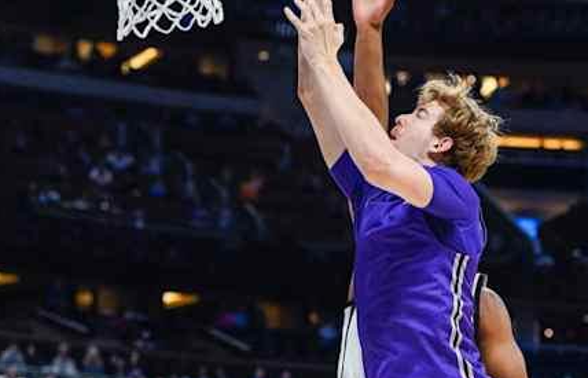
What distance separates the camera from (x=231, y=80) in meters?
42.8

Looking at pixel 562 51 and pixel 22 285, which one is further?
pixel 562 51

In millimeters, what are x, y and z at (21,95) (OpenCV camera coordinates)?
(-5863, -2004, 38757)

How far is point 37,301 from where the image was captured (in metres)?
36.8

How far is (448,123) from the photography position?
4.84m

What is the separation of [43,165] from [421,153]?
31.7 metres

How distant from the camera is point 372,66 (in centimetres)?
517

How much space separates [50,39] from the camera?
1671 inches

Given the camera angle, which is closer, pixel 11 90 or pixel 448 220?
pixel 448 220

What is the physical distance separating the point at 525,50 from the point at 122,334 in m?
15.2

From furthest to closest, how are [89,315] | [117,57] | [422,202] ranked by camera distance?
[117,57] > [89,315] > [422,202]

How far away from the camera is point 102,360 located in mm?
32437

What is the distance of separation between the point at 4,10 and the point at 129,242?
6.81 m

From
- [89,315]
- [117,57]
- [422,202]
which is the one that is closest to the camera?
[422,202]

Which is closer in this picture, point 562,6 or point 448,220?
point 448,220

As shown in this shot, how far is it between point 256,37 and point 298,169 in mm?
4834

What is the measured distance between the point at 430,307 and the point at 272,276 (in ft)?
111

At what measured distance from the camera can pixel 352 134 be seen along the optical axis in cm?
446

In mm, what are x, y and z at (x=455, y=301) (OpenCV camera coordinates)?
(426, 297, 4699)

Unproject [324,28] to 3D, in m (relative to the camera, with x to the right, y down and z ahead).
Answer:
(0.08, -0.42, 4.66)

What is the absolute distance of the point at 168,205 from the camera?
3681cm

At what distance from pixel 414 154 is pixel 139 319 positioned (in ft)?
104

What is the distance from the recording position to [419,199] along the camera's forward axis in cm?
450
